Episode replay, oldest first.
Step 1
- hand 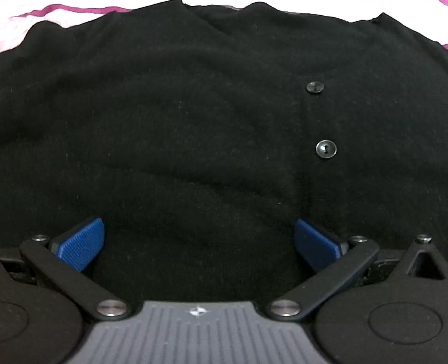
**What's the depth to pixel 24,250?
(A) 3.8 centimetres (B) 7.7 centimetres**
B

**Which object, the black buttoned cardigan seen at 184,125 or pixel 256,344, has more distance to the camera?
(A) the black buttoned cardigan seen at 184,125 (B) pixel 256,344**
A

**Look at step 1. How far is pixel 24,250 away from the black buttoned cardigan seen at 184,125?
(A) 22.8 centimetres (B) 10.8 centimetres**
B

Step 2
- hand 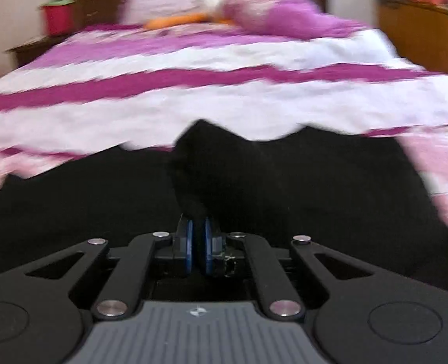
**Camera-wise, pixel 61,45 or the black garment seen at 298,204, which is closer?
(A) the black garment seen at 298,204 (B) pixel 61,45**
A

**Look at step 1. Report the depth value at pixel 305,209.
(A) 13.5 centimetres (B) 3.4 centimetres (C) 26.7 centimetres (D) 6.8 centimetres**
A

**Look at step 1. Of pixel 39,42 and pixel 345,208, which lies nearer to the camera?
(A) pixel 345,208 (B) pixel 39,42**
A

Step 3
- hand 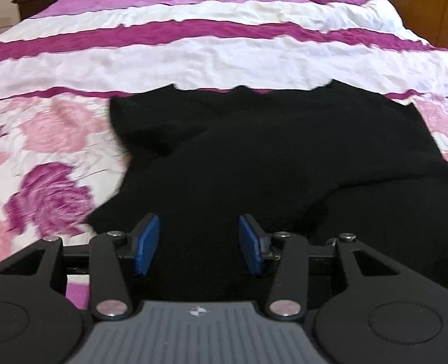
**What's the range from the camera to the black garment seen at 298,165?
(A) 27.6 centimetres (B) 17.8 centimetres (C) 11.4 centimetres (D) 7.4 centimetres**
A

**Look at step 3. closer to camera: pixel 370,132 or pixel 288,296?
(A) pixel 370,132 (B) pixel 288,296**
B

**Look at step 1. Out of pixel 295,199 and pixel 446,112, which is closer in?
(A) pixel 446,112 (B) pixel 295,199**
B

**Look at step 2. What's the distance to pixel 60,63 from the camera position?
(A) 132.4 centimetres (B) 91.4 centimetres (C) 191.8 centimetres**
B

